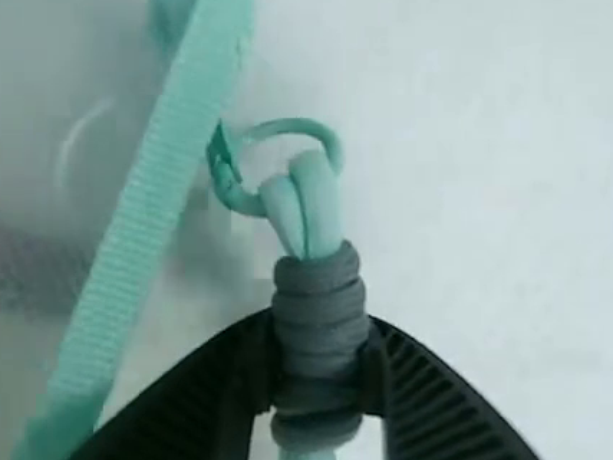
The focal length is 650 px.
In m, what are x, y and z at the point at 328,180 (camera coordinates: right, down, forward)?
(0.004, -0.009, 0.122)

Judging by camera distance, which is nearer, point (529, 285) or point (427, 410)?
point (427, 410)

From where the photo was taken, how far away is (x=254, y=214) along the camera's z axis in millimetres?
130

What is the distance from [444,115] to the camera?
160 millimetres

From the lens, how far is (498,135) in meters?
0.164

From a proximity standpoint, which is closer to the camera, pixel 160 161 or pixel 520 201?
pixel 160 161

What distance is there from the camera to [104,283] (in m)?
0.110

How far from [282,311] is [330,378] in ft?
0.053

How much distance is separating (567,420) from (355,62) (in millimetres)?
114

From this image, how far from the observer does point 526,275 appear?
0.170 meters

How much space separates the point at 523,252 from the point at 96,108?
0.110 m

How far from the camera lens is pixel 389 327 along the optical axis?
0.130 meters

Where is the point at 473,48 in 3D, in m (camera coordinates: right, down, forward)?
(0.041, -0.045, 0.159)

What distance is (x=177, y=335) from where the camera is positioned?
150 mm

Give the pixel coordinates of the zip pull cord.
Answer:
[312, 212]

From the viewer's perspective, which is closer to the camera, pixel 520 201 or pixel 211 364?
pixel 211 364

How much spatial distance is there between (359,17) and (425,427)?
9.6cm

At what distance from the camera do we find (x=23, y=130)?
137 millimetres
